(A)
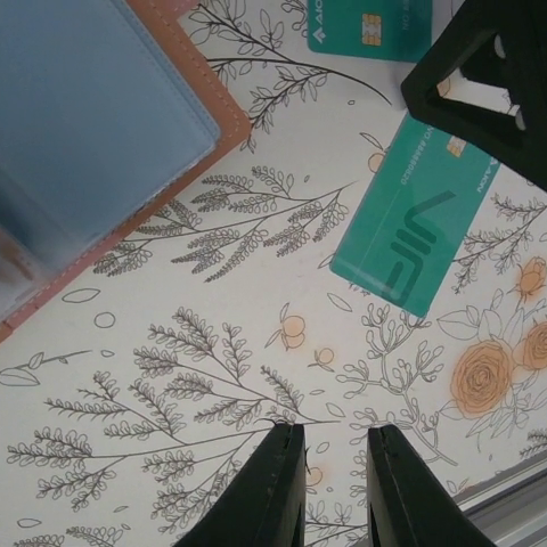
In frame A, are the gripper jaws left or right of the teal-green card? Left.
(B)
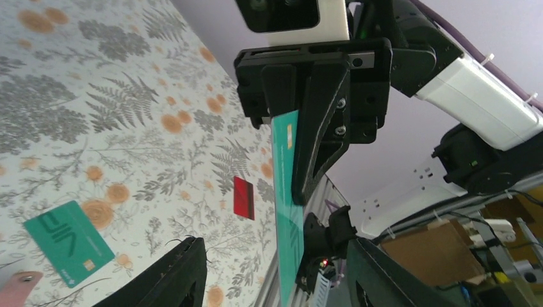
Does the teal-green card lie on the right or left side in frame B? Left.
